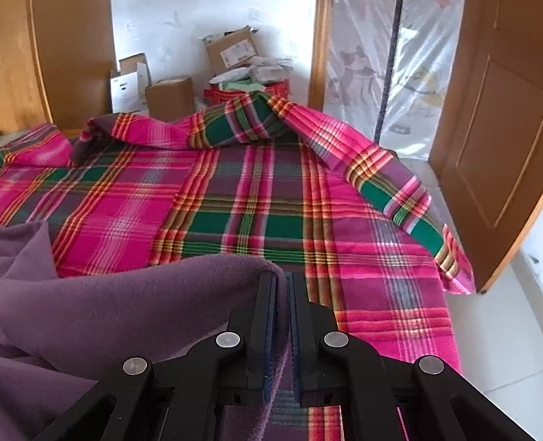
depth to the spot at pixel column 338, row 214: 0.319 m
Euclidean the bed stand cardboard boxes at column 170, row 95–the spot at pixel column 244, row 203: 0.960 m
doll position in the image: Not in view
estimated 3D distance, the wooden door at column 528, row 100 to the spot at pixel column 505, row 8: 0.461 m
